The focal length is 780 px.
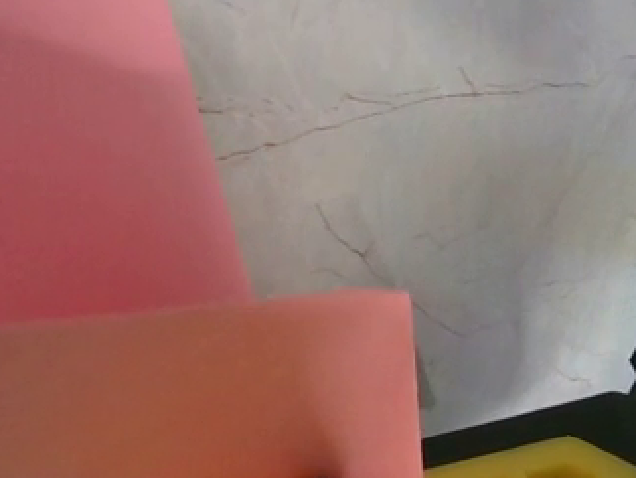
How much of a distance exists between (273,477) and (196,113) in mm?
43

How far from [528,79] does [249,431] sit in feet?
0.35

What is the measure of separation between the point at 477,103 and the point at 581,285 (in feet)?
0.27

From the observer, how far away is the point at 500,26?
146mm

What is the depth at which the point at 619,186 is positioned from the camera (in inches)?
8.36

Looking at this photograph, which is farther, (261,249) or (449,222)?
(449,222)

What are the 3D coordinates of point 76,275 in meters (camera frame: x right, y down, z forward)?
(-0.026, 0.004, 0.083)

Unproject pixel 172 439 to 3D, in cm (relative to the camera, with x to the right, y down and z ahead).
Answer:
(-1.4, 2.0, 7.6)

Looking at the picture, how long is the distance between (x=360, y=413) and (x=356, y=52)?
5.3cm

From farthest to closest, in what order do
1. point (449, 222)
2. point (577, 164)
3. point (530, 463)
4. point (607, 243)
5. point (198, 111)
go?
point (607, 243) → point (577, 164) → point (449, 222) → point (530, 463) → point (198, 111)

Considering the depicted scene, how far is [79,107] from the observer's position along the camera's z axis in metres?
0.08

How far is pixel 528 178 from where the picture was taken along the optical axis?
16.9 cm

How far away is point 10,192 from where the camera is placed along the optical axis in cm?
7.5

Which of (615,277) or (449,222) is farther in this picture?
(615,277)

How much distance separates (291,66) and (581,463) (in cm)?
7.2

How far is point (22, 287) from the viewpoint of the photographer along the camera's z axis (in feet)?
0.26

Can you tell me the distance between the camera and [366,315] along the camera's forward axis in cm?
9.2

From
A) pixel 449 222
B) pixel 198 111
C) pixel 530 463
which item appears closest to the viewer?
pixel 198 111

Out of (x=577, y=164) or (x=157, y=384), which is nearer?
(x=157, y=384)

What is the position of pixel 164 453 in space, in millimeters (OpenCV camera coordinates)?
(-15, 21, 76)

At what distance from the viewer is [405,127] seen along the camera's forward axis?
0.424 ft

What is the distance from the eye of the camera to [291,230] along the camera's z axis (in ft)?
0.37

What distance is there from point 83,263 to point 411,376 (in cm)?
4.4
